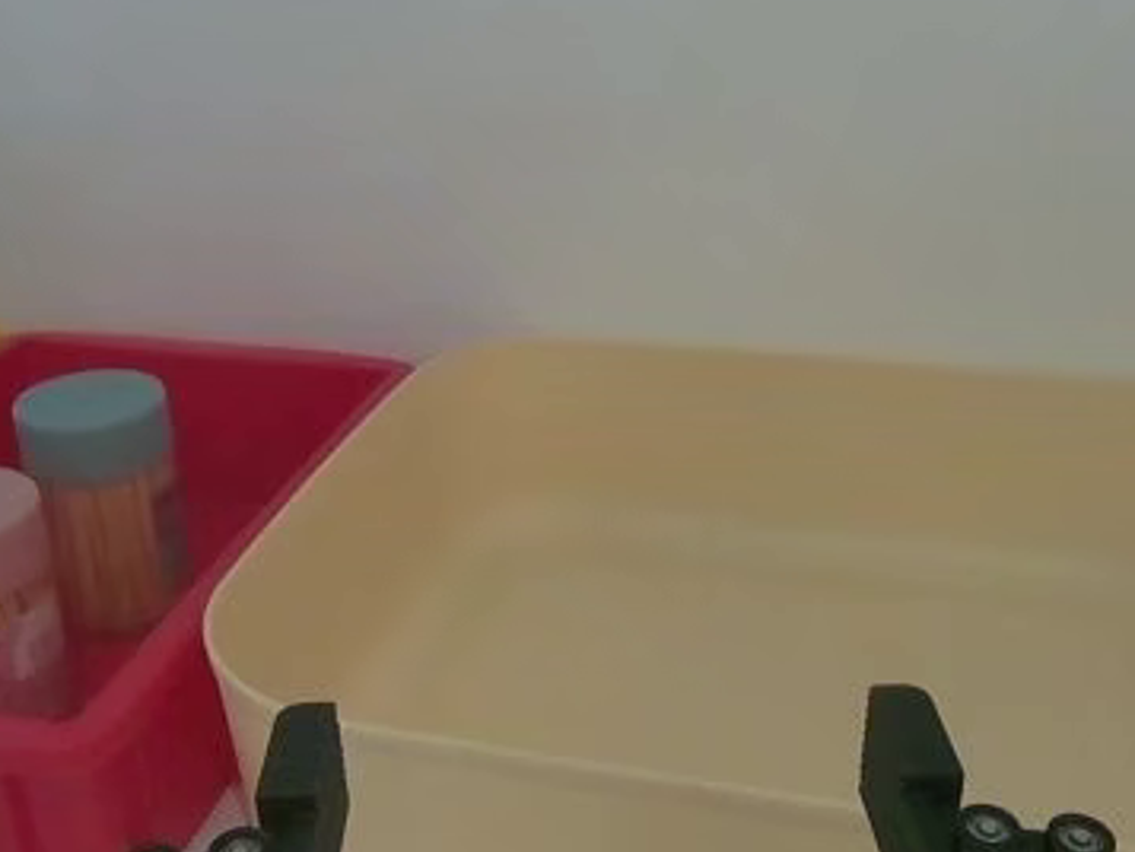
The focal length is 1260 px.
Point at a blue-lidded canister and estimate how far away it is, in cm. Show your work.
Position in the image: (93, 433)
Opposite edges: (85, 375), (127, 629)
Apparent size = √((127 - 85)² + (629 - 375)²) = 257 px
True size ≈ 8.9 cm
Distance from the camera = focal length × true size / apparent size = 1260 × 8.9 / 257 = 43.6 cm
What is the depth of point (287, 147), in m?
0.487
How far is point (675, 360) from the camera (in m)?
0.479
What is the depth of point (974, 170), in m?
0.437
